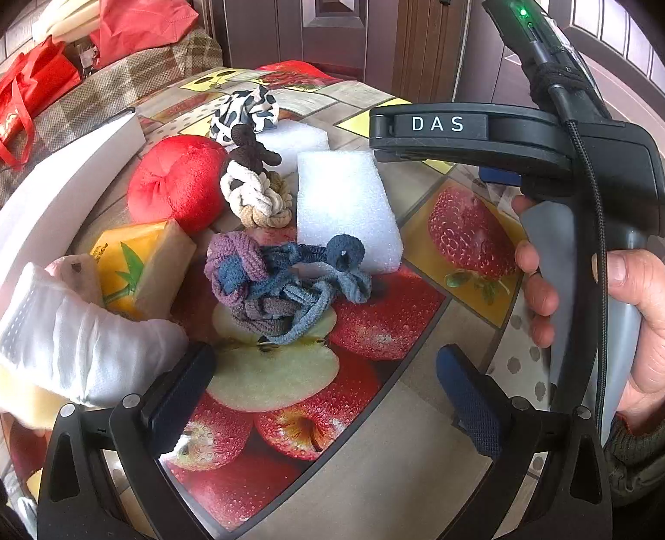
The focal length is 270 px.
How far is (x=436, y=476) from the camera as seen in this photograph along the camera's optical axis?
0.077 meters

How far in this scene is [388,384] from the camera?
0.102m

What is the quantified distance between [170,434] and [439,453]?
0.100 meters

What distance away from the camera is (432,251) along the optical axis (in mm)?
144

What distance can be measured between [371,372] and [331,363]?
0.017 metres

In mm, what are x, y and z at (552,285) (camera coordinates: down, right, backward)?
(7, 101, -91)

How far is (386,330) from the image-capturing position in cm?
11.6

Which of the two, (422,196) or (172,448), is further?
(422,196)

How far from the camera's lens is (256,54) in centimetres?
56.5

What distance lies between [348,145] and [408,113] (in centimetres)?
13.4

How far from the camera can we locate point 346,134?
0.222 metres

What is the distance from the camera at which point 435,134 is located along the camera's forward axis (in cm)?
8.1

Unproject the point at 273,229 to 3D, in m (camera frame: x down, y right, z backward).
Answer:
(-0.023, -0.034, -0.147)

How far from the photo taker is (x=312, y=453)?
85 mm

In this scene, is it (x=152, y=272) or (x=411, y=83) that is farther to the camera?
(x=411, y=83)

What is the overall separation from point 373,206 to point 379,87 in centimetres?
56.5

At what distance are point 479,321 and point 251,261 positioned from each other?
11.1 centimetres

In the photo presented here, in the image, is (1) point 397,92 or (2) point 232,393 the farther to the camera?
(1) point 397,92

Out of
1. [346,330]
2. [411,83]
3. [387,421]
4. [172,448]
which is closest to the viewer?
[172,448]

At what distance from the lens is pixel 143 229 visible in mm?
112

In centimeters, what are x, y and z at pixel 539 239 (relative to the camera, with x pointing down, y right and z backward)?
(-1.4, 9.5, -9.4)

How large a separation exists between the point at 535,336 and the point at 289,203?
150 mm

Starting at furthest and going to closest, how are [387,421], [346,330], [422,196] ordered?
1. [422,196]
2. [346,330]
3. [387,421]
